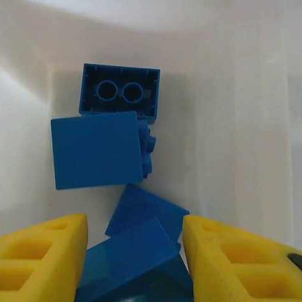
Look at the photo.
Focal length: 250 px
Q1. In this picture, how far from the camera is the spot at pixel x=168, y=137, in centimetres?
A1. 17cm

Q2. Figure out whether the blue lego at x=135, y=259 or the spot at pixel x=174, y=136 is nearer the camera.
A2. the blue lego at x=135, y=259

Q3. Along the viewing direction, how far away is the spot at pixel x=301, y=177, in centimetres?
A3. 18cm

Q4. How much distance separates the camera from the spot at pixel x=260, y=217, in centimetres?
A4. 10cm

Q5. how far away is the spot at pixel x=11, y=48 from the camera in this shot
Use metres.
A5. 0.11m

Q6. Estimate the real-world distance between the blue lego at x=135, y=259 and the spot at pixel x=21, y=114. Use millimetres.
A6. 94mm

